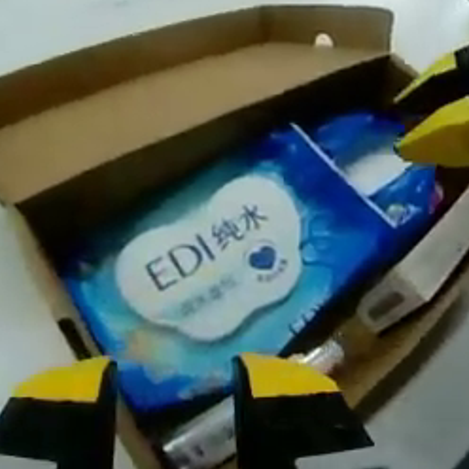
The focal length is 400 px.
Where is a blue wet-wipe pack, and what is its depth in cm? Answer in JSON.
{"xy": [214, 275], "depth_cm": 21.2}
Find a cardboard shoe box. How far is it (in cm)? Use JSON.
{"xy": [76, 137], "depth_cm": 23.7}
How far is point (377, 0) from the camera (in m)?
0.536
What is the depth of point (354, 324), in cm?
22.2
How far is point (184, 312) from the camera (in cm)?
20.3
